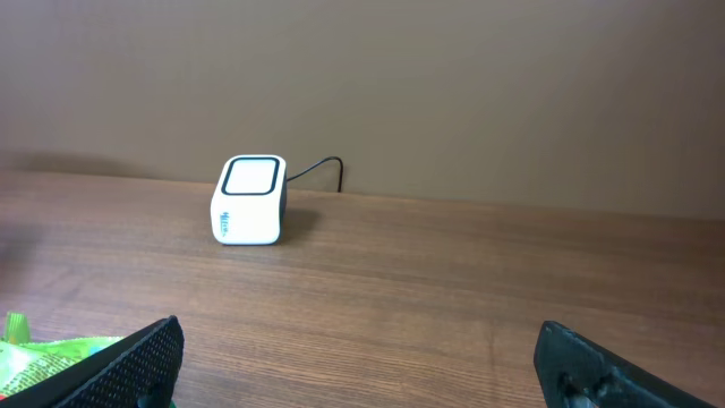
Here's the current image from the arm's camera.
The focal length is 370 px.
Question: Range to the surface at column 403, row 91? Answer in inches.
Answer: The surface at column 403, row 91 sits about 22.1 in away.

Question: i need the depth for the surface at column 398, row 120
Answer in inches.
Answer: The depth is 22.9 in.

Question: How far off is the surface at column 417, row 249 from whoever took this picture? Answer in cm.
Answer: Approximately 48.6 cm.

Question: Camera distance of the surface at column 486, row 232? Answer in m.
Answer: I'd say 0.529 m.

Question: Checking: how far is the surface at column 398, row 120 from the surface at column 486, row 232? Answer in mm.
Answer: I get 219 mm.

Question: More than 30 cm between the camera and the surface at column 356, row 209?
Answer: yes

